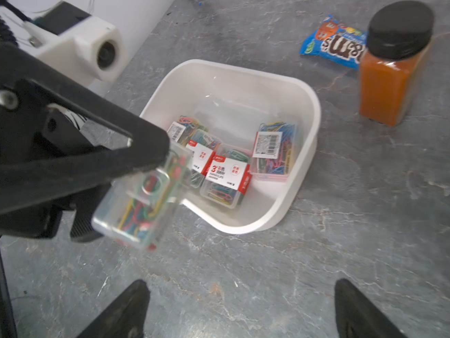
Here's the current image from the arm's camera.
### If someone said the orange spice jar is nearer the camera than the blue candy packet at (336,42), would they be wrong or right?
Right

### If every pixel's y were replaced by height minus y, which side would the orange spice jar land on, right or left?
Right

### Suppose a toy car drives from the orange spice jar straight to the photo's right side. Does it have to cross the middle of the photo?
No

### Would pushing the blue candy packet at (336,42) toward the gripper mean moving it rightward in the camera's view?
No

